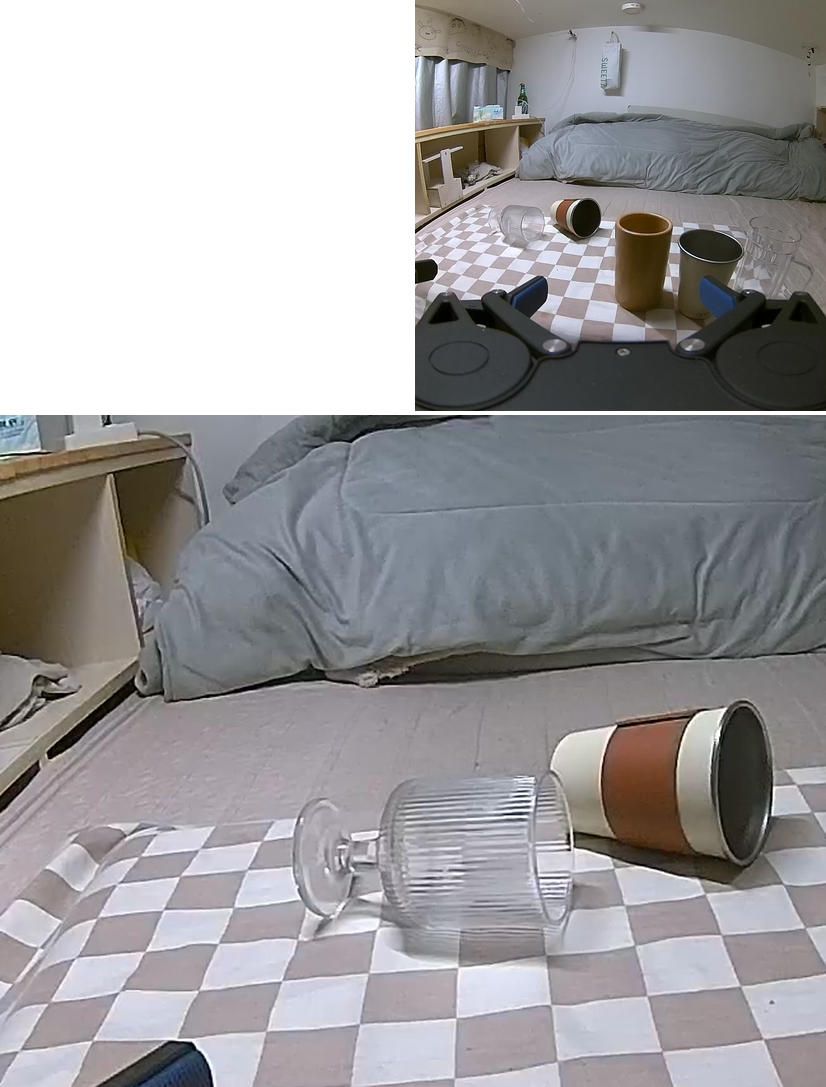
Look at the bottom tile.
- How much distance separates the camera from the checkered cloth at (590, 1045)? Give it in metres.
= 0.35
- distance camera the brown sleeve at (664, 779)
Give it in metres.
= 0.45
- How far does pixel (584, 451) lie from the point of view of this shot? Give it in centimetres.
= 120
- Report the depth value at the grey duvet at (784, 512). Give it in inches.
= 43
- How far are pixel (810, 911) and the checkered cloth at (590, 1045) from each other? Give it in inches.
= 5
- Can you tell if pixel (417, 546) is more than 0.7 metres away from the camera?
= Yes.
